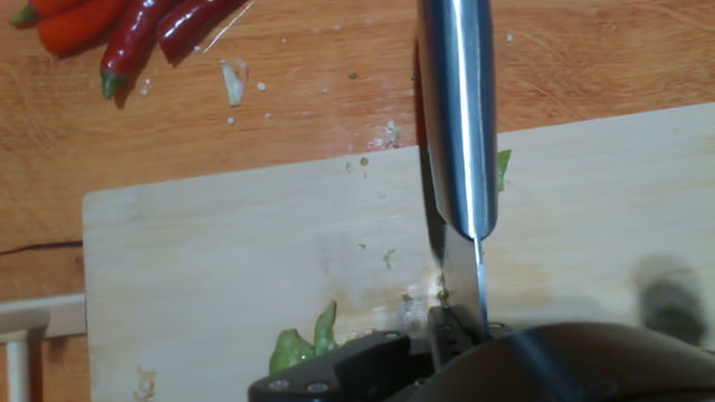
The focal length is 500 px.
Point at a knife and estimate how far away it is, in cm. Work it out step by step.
Pixel: (455, 20)
Edges: (432, 171), (496, 168)
Size in the image = √((496 - 432)² + (171 - 168)²) = 64 px
Real size ≈ 2.1 cm
Distance = focal length × real size / size in the image = 500 × 2.1 / 64 = 16.4 cm
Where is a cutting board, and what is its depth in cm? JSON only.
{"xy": [225, 252], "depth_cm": 23.7}
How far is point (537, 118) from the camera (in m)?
0.255
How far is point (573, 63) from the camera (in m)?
0.258
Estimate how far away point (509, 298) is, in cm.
22.6
